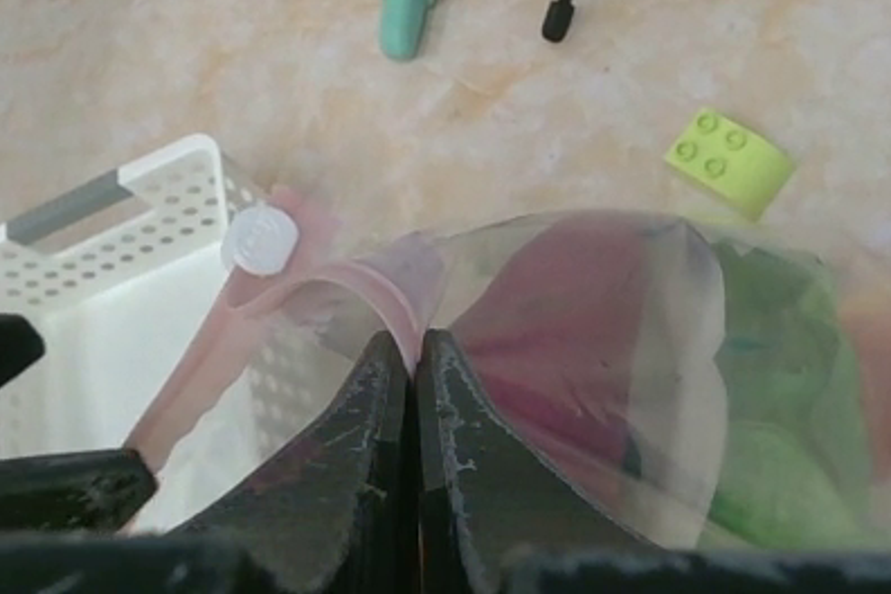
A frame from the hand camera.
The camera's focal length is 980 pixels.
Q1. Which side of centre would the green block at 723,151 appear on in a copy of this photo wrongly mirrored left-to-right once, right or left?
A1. Left

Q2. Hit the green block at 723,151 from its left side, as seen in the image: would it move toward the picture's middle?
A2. No

